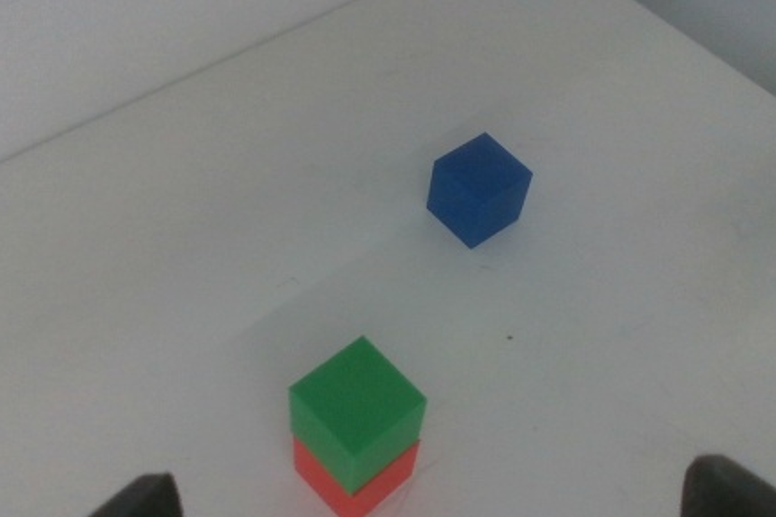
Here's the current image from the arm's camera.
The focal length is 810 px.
Is the blue cube seen at (478, 188)'s width under 30 mm? Answer in JSON. -> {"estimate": false}
